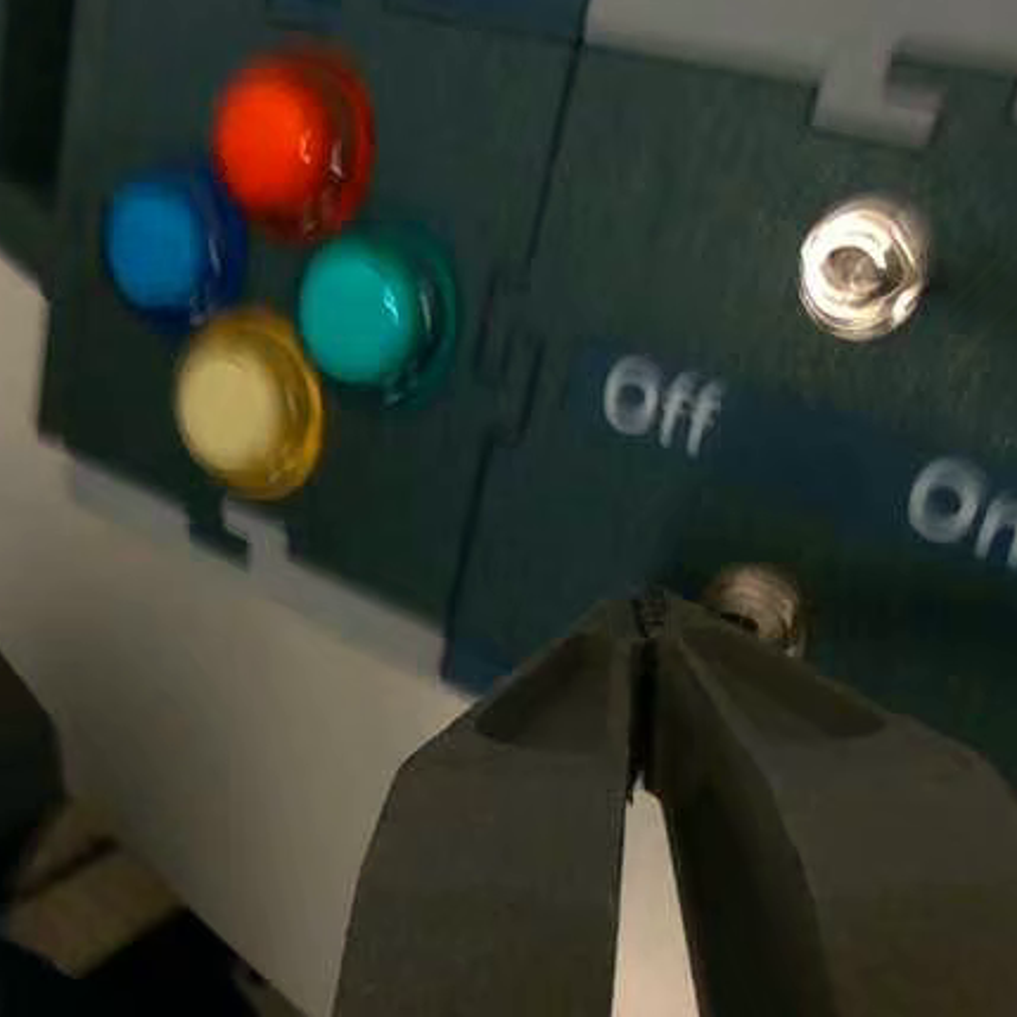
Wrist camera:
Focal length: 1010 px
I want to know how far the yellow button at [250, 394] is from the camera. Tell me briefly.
About 17 centimeters.
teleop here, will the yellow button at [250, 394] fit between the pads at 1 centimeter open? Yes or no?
No.
